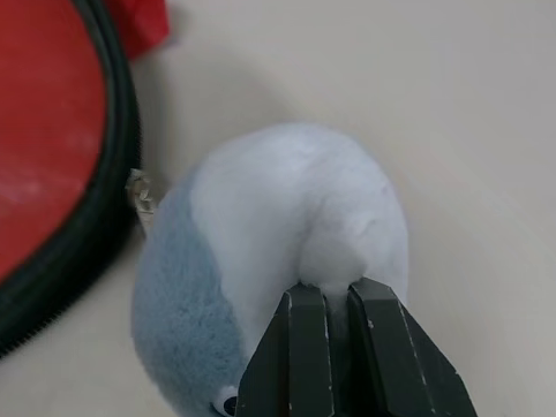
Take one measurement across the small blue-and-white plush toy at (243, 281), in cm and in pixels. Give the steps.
True size ≈ 7.0 cm
Opposite edges: (143, 366), (380, 166)
Apparent size = sqrt((380 - 143)^2 + (366 - 166)^2) = 310 px
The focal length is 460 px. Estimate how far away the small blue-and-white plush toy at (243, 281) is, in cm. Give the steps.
Depth = focal length * true size / apparent size = 460 * 7.0 / 310 = 10.4 cm
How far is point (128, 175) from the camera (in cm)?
15.9
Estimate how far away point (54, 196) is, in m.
0.150
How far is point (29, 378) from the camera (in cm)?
14.6
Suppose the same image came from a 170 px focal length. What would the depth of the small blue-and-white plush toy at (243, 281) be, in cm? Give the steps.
Depth = focal length * true size / apparent size = 170 * 7.0 / 310 = 3.8 cm
